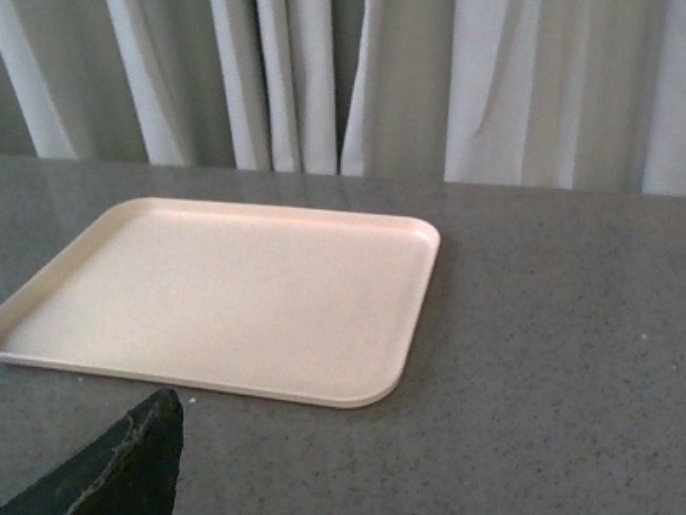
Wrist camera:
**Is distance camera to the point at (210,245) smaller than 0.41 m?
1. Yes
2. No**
2.

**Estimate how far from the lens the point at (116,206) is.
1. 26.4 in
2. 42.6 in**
1.

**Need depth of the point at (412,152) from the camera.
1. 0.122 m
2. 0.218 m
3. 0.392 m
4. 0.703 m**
4.

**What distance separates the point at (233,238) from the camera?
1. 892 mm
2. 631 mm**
2.

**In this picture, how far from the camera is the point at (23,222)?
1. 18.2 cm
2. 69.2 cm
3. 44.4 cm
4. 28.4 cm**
2.

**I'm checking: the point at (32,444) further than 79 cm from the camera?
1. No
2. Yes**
1.

